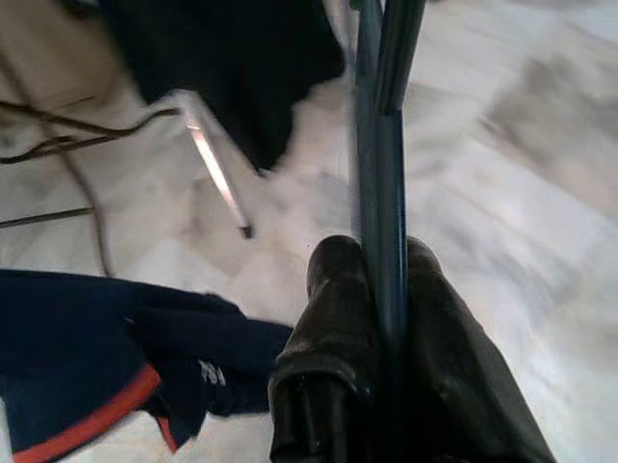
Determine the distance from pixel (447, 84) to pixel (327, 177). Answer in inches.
The 3D distance between pixel (447, 84) and pixel (327, 177) comes to 14.5 inches.
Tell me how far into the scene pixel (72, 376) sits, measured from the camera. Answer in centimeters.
Pixel (72, 376) sits 26.8 centimeters from the camera.
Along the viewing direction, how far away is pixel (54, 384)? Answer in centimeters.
Pixel (54, 384) lies at roughly 26.3 centimeters from the camera.
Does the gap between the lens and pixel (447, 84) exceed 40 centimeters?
yes
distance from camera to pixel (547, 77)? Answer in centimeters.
Relative to the camera, pixel (547, 77) sits at a depth of 86.0 centimeters.
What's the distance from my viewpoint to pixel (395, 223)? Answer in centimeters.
Along the camera's viewing axis, pixel (395, 223) is 6.7 centimeters out.
